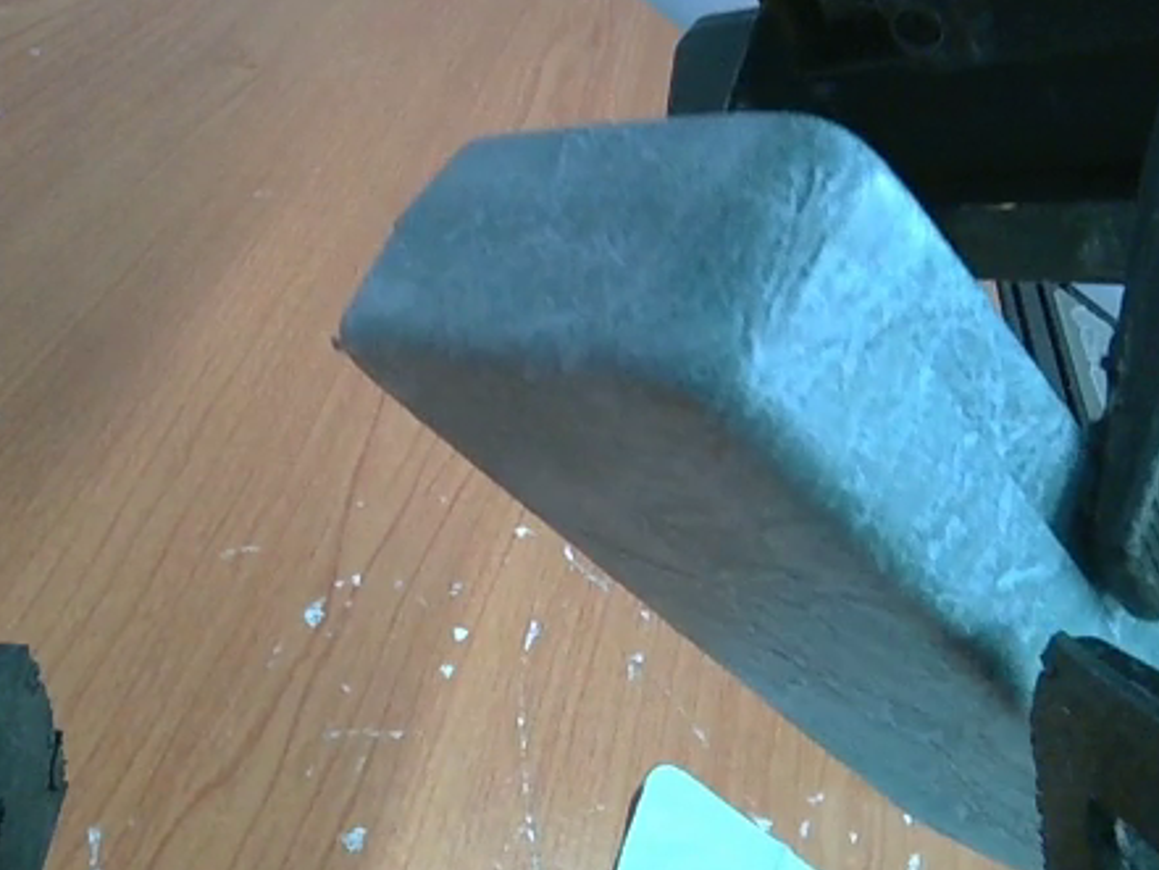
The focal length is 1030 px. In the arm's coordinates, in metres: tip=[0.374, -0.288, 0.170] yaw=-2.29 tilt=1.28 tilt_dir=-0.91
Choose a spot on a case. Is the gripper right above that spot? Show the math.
Case: pixel (742, 408)
Where the gripper would land: below the image
Gap right in the image ~ -0.003 m
Gap up in the image ~ 0.009 m
Image right, in the arm's axes = (cos(yaw), sin(yaw)) = (cos(-2.29), sin(-2.29)) = (-0.659, -0.752)
Image up, in the arm's axes = (-sin(yaw), cos(yaw)) = (0.752, -0.659)
Move = gap right * image right + gap up * image up = -0.003 * (-0.659, -0.752) + 0.009 * (0.752, -0.659) = (0.009, -0.004) m
New position = tip + move = (0.374, -0.288) + (0.009, -0.004) = (0.383, -0.292) m
Distance to move = sqrt(0.009**2 + (-0.004)**2) = 0.010 m
Lined up (within 0.02 m)? 0.010 < 0.02, so yes
